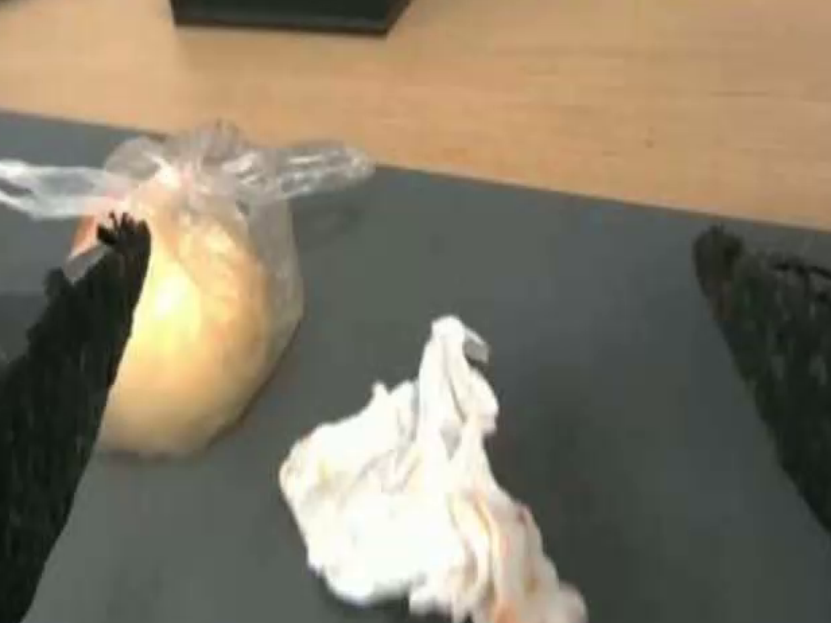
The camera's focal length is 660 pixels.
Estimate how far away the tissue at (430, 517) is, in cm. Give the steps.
Actual size ~ 6.3 cm
Opposite edges: (309, 563), (505, 489)
Size in the image = sqrt((505 - 309)**2 + (563 - 489)**2) = 210 px
Distance from the camera = focal length * actual size / size in the image = 660 * 6.3 / 210 = 19.8 cm
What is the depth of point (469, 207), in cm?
32.9
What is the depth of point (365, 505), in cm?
20.2
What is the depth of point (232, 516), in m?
0.227
